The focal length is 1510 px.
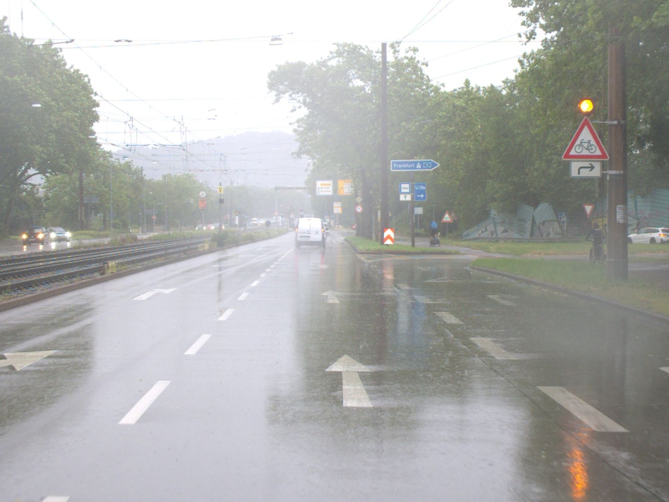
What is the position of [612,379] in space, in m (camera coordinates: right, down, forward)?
(6.70, 3.08, 36.52)

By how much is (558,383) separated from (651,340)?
2471 mm

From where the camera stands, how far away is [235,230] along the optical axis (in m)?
79.1

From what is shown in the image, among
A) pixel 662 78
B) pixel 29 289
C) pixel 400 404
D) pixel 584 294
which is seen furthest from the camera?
pixel 400 404

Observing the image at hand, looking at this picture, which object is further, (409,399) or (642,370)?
(409,399)

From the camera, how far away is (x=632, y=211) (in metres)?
36.2

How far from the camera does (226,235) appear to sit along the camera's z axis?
79.5m

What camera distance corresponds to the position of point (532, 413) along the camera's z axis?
3652 cm

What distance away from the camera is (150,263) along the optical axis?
45306mm

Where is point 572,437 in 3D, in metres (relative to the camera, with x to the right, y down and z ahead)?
(5.75, 4.48, 36.57)

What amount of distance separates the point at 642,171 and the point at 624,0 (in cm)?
586

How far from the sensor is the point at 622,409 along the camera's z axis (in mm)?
36355

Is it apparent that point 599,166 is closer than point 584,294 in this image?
No

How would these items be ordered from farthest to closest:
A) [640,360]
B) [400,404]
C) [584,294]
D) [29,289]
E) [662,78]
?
[400,404], [662,78], [640,360], [584,294], [29,289]

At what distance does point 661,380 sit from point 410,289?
1652 inches

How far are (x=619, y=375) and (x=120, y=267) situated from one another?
1265 centimetres

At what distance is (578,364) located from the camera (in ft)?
120

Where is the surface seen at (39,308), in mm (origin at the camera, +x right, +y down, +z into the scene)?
(-4973, 951, 25393)

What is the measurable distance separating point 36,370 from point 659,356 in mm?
23038

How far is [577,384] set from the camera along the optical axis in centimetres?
3666

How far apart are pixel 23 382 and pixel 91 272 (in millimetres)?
19367

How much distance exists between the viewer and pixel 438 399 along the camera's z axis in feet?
254

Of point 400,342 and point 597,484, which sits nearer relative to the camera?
point 597,484
